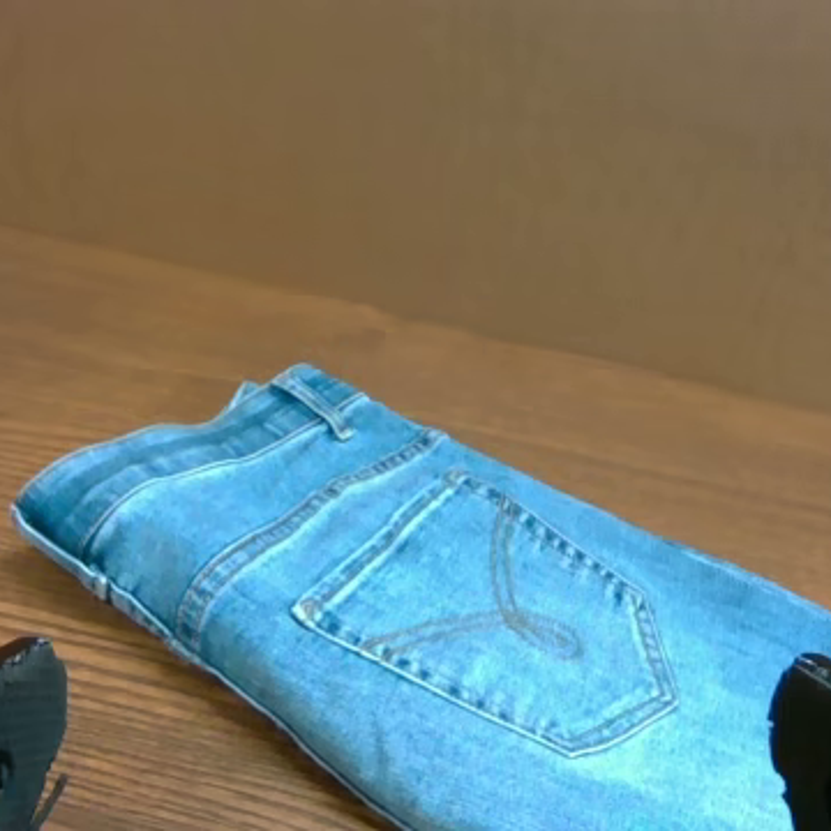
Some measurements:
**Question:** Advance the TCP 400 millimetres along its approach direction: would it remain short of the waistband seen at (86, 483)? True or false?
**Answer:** false

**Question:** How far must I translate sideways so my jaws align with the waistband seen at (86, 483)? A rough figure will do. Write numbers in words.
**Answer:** one hundred thirty-six millimetres left

